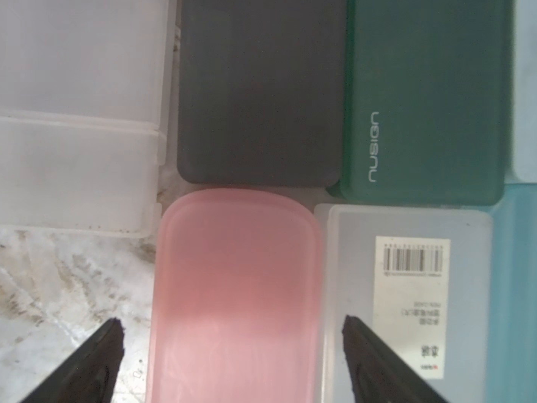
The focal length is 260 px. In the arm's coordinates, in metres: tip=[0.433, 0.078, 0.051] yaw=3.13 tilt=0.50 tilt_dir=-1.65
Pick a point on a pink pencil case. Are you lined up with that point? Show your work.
Pink pencil case: pixel (237, 276)
Spot straight below the gripper: (234, 312)
Offset right in the image ~ 0.002 m
Offset up in the image ~ 0.014 m
Image right, in the arm's axes = (cos(yaw), sin(yaw)) = (cos(3.13), sin(3.13)) = (-1.000, 0.012)
Image up, in the arm's axes = (-sin(yaw), cos(yaw)) = (-0.012, -1.000)
Move = offset right * image right + offset up * image up = 0.002 * (-1.000, 0.012) + 0.014 * (-0.012, -1.000) = (-0.002, -0.014) m
Goal = tip + move = (0.433, 0.078) + (-0.002, -0.014) = (0.431, 0.064) m
Length of the move = sqrt((-0.002)**2 + (-0.014)**2) = 0.014 m
Lined up (within 0.02 m)? 0.014 < 0.02, so yes
